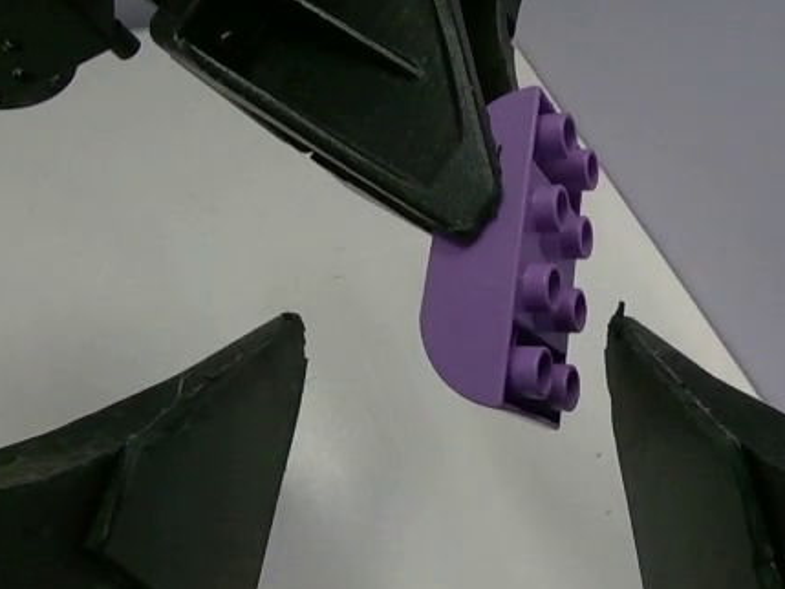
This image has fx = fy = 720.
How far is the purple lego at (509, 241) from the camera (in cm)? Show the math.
True size ≈ 6.1 cm
Edge pixels: (494, 407), (523, 88)
Size in the image = √((523 - 494)² + (407 - 88)²) = 320 px
Distance from the camera = focal length · true size / size in the image = 720 · 6.1 / 320 = 13.7 cm
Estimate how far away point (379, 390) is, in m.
0.487
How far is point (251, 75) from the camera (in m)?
0.151
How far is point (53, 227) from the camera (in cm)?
50.6
